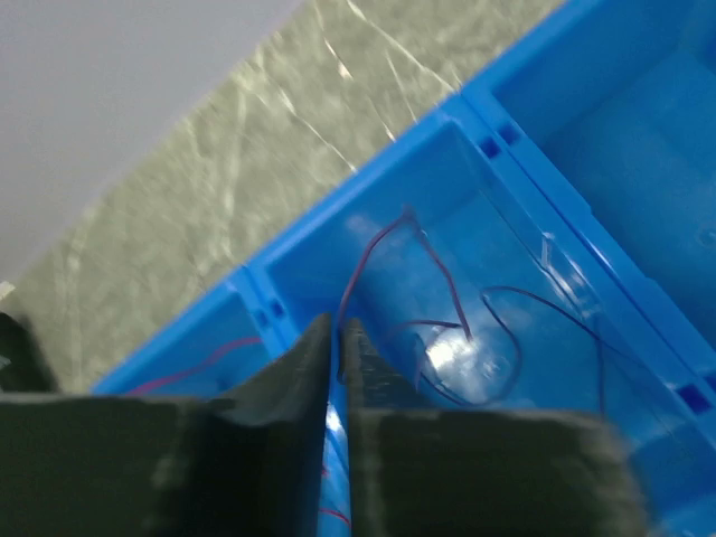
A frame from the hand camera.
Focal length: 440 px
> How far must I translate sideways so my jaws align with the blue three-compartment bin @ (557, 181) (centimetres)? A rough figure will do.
For the blue three-compartment bin @ (557, 181): 9 centimetres to the right.
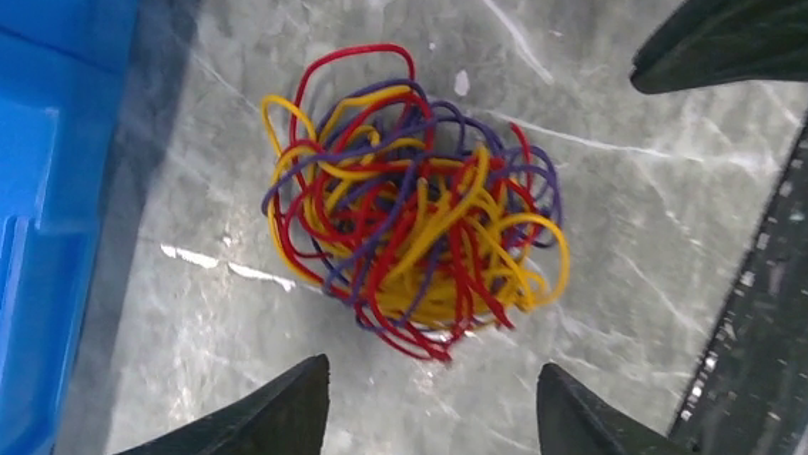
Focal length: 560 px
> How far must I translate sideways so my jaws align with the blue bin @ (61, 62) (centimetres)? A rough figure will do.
For the blue bin @ (61, 62): 8 centimetres to the left.
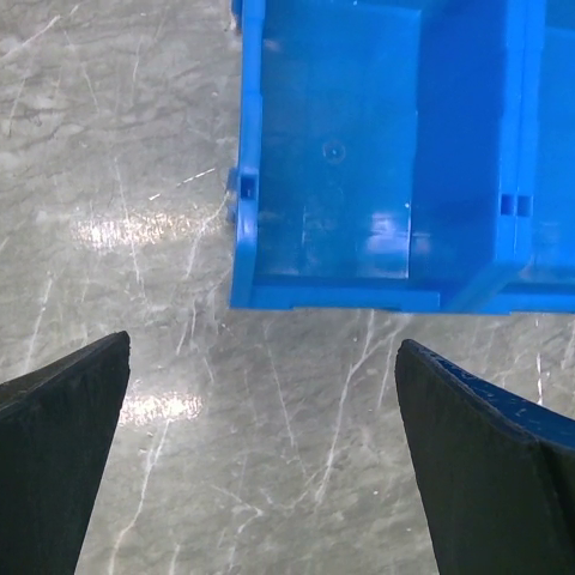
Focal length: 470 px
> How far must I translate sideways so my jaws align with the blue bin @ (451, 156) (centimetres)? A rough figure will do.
For the blue bin @ (451, 156): 11 centimetres to the right.
